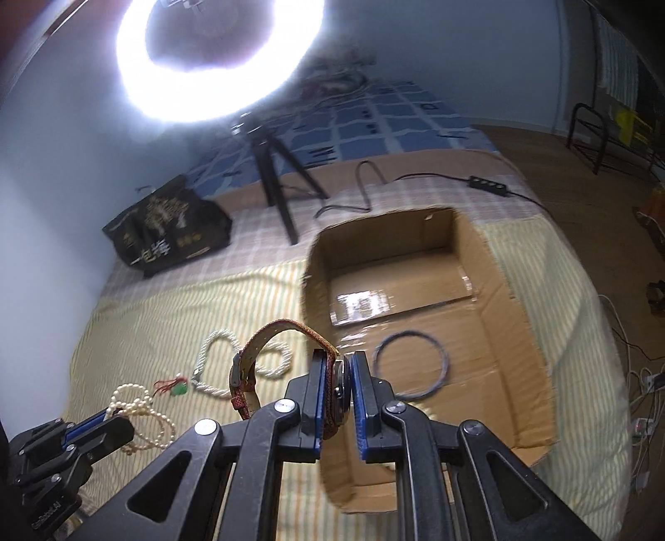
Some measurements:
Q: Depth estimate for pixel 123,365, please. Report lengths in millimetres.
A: about 308 mm
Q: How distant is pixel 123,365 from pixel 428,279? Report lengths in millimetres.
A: about 485 mm
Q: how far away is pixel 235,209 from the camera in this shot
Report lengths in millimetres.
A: about 476 mm
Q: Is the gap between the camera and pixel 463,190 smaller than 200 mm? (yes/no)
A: no
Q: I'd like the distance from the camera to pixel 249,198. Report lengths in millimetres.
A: about 486 mm
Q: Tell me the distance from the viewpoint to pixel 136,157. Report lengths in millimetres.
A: about 556 mm
